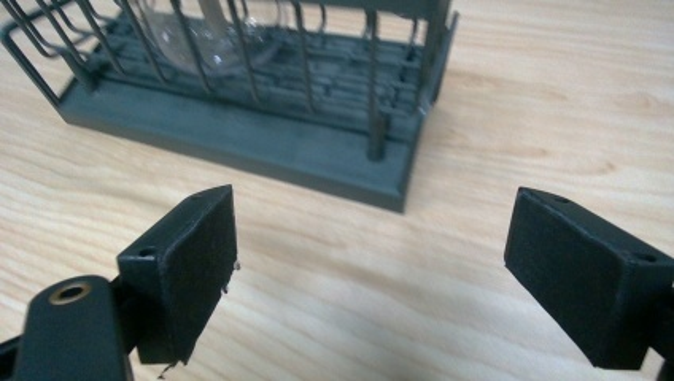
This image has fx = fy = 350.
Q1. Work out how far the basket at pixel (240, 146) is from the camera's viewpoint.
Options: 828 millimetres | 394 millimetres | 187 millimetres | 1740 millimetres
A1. 187 millimetres

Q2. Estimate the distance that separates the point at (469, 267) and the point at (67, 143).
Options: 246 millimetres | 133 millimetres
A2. 246 millimetres

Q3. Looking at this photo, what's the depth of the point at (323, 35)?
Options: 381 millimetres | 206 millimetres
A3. 206 millimetres

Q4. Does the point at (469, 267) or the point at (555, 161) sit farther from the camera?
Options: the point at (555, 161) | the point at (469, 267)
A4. the point at (555, 161)

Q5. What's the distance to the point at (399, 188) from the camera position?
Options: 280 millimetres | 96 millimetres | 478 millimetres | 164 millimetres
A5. 164 millimetres

